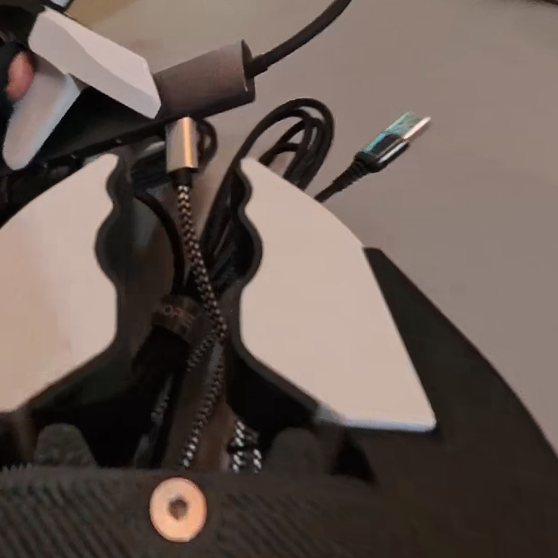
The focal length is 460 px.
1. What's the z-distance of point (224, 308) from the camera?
The camera is 17.7 centimeters from point (224, 308).
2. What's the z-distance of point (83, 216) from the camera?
The camera is 9.4 centimeters from point (83, 216).
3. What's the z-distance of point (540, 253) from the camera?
The camera is 22.2 centimeters from point (540, 253).
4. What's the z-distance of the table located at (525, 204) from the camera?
The camera is 23.6 centimeters from the table located at (525, 204).
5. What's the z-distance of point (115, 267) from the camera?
The camera is 21.6 centimeters from point (115, 267).
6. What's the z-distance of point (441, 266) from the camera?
The camera is 21.8 centimeters from point (441, 266).
